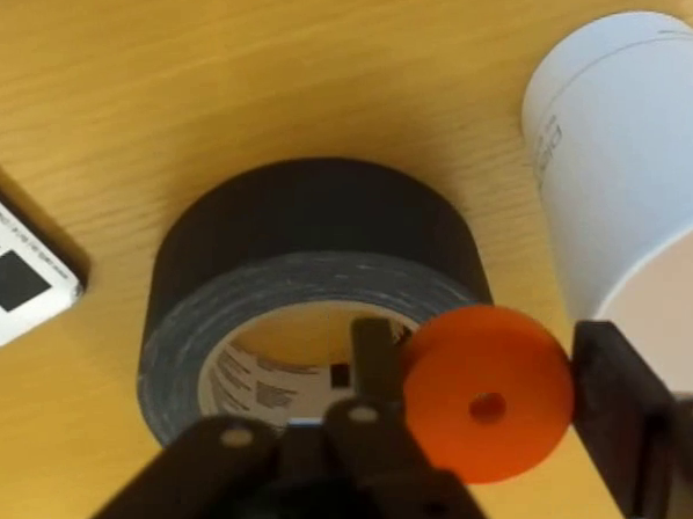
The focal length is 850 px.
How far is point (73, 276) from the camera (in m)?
0.290
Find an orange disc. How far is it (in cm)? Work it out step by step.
Position in the image: (491, 394)
Edge pixels: (471, 307), (504, 478)
Size in pixels = sqrt((504 - 471)**2 + (478 - 307)**2) = 174 px
True size ~ 3.5 cm
Distance = focal length * true size / size in pixels = 850 * 3.5 / 174 = 17.1 cm
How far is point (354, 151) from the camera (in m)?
0.274
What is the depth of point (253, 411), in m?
0.308
